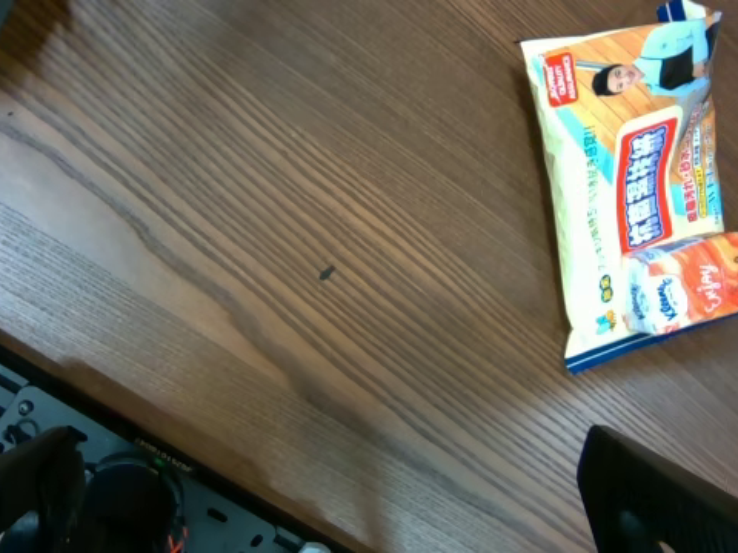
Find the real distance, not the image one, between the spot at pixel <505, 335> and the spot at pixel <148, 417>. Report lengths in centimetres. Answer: Best guess: 26.5 centimetres.
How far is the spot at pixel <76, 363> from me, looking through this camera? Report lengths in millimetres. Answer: The camera is 330 millimetres from the spot at pixel <76, 363>.
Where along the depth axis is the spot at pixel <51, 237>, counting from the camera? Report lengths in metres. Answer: Looks like 0.311 metres.
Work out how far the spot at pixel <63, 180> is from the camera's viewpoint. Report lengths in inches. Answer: Estimated at 12.0 inches.
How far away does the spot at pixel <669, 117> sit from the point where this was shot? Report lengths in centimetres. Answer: Approximately 31.8 centimetres.
